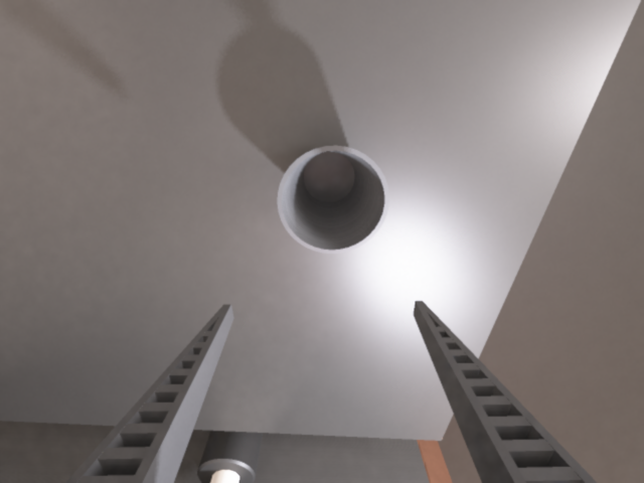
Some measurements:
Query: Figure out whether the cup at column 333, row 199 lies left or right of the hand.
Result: right
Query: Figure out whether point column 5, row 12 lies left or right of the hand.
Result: left
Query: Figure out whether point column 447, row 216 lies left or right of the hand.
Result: right
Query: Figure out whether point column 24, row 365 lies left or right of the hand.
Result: left
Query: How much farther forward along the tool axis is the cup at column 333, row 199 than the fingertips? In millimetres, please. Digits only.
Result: 132
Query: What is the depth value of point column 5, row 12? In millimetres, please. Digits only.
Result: 211
